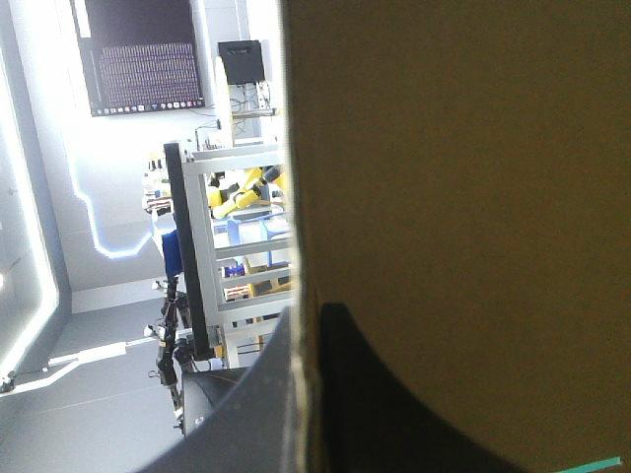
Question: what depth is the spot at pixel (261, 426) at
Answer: About 6.9 cm.

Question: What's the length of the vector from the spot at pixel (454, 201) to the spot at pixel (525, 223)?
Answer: About 2.3 cm.

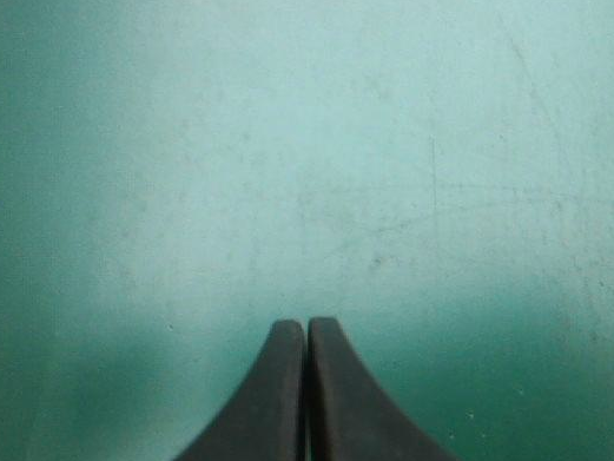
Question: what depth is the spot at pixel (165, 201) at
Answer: About 22.7 cm.

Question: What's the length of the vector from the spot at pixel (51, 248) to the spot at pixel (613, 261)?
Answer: About 27.4 cm.

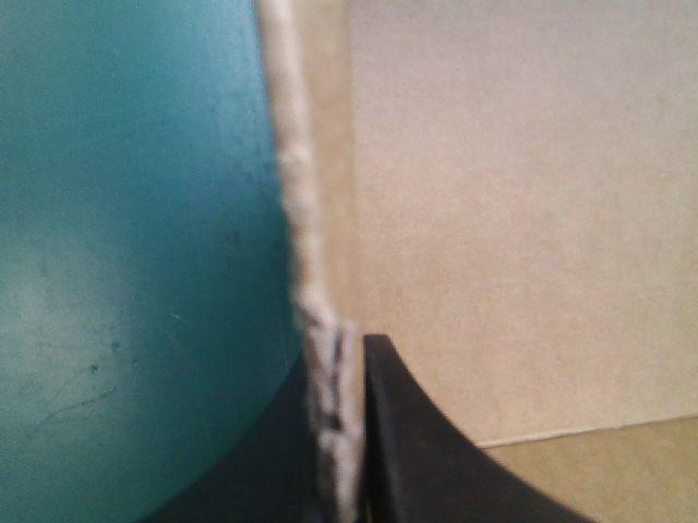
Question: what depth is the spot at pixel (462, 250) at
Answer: About 25.2 cm.

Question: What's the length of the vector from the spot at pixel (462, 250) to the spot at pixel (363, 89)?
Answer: About 8.7 cm.

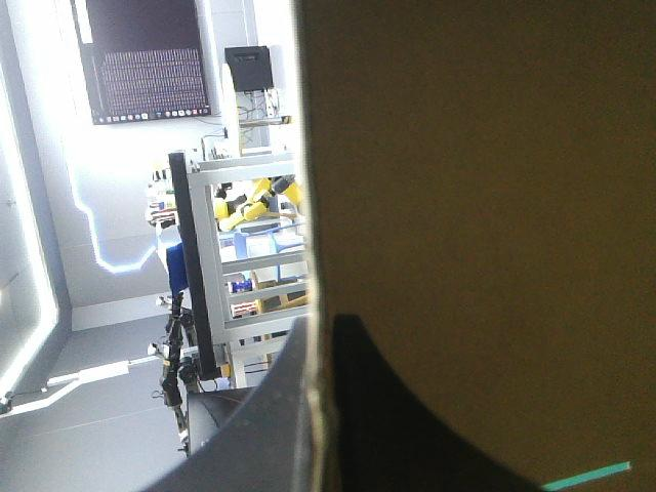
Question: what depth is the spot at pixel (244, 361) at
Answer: About 164.9 cm.

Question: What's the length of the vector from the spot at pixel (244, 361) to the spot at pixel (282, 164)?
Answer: About 65.4 cm.

